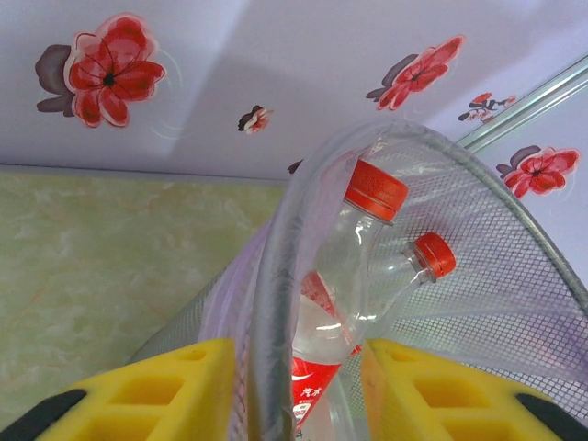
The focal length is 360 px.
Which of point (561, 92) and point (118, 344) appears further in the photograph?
point (561, 92)

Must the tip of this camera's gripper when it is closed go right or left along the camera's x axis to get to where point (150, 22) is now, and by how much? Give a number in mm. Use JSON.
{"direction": "left", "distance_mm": 106}

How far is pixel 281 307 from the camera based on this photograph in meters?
0.081

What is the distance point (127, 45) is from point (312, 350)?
0.259m

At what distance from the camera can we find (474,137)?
2.130 feet

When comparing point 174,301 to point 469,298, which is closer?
point 469,298

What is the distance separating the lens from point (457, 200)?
229mm

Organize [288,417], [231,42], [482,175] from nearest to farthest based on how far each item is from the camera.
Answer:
[288,417]
[482,175]
[231,42]

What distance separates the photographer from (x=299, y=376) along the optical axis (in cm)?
15.2

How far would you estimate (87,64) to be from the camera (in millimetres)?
273

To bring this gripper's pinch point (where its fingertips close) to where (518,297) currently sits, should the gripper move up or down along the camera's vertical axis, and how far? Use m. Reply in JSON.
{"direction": "down", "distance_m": 0.023}

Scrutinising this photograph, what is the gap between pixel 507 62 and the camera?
1.552 ft

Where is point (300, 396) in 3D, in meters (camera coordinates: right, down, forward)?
(0.003, 0.076, 0.154)

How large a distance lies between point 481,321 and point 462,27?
1.005 feet

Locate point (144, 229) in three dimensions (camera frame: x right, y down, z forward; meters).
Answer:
(-0.153, 0.009, 0.370)

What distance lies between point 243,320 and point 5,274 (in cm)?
28.1

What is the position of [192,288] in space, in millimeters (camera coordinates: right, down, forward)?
(-105, 71, 372)

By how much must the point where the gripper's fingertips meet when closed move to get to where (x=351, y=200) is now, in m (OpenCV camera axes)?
(0.023, -0.038, 0.056)

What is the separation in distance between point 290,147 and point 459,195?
0.948 feet

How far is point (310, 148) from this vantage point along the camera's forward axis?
50.3 cm

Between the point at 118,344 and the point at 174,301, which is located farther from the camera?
the point at 174,301

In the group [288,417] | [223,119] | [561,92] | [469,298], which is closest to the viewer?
[288,417]

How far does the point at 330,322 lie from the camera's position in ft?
0.519

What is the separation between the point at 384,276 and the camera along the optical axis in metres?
0.233

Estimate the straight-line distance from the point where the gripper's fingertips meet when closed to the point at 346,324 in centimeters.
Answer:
7.3

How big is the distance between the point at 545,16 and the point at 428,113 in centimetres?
16.7

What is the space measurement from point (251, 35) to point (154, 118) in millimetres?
123
